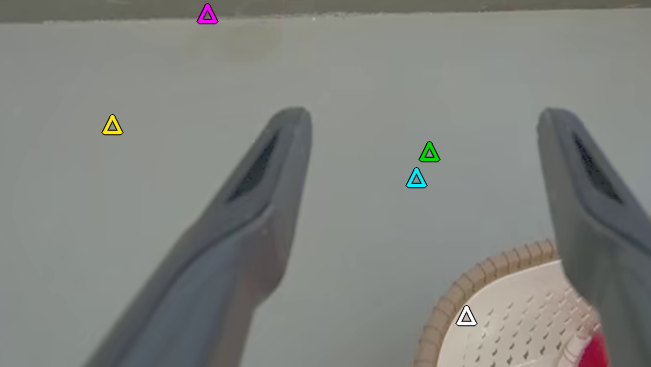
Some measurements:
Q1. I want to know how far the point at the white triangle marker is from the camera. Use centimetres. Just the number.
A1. 29.5

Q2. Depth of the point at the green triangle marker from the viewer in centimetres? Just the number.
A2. 50.2

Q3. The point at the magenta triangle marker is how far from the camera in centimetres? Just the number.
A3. 59.3

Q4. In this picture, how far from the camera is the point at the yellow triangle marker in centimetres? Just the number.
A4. 53.0

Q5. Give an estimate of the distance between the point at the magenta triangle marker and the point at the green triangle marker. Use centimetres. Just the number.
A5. 27.3

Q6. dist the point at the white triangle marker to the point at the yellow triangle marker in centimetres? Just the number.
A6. 36.7

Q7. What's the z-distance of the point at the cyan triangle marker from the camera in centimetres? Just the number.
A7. 48.9

